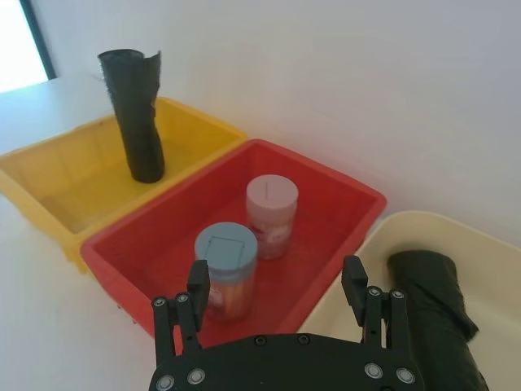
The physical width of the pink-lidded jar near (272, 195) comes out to 42 millimetres.
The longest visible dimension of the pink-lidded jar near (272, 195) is 88 millimetres.
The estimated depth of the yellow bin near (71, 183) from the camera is 406 millimetres.
